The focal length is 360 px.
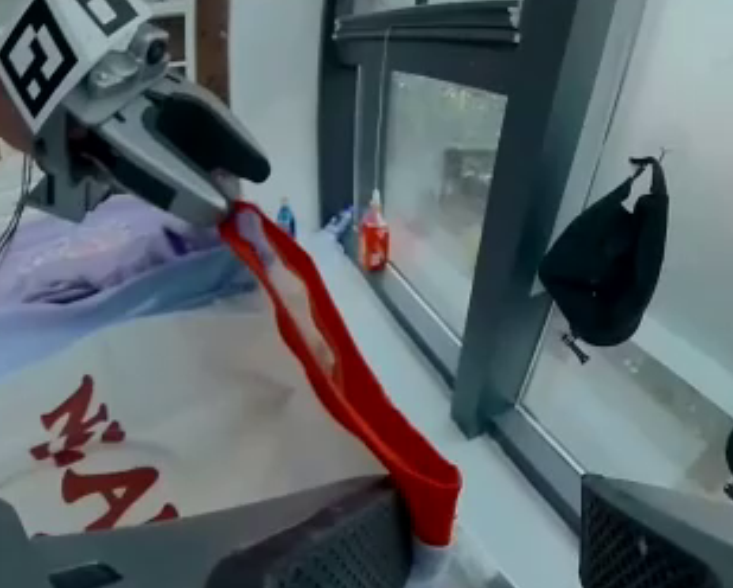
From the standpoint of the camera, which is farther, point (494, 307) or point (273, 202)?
point (273, 202)

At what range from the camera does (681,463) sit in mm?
343

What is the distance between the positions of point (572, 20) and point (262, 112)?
103.4 cm

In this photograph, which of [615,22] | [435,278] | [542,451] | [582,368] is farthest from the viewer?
[435,278]

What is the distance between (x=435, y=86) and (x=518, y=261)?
462 mm

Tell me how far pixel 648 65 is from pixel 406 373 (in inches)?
30.16

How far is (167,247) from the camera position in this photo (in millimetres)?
332

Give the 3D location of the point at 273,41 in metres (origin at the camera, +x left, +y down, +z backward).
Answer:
(0.319, -0.737, -1.001)

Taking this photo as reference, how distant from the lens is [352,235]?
127.6 centimetres

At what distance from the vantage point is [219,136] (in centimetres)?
28.8

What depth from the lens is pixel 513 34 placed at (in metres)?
0.380

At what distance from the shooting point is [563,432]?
588 mm

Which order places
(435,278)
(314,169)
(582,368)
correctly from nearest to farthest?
(582,368) → (435,278) → (314,169)

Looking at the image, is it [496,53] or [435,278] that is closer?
[496,53]

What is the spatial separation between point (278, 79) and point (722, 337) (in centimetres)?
126.8

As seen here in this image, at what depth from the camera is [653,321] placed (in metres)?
0.349

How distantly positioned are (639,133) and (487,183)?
29.9 centimetres

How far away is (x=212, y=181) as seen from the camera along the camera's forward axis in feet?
0.798

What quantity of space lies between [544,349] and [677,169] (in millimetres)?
397

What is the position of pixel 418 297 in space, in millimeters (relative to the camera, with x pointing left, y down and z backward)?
(-142, 10, -1000)

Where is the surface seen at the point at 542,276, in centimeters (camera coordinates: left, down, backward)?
(-22.7, -2.5, -43.2)

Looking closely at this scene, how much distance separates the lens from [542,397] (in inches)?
24.81

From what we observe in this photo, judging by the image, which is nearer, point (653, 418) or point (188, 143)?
point (188, 143)
